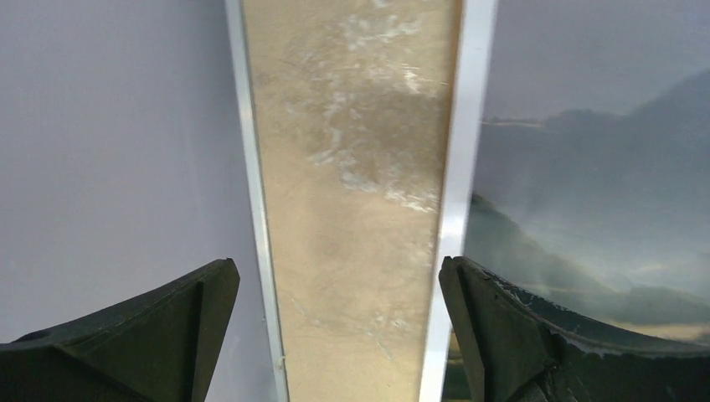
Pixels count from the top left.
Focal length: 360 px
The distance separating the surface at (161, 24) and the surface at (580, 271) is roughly 250 mm.
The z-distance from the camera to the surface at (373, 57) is 175 mm.
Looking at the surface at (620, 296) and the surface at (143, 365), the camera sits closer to the surface at (143, 365).
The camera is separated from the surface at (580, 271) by 178 mm.
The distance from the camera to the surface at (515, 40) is 154 mm.
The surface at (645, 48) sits 141 mm from the camera.
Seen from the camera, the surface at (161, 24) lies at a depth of 187 mm.
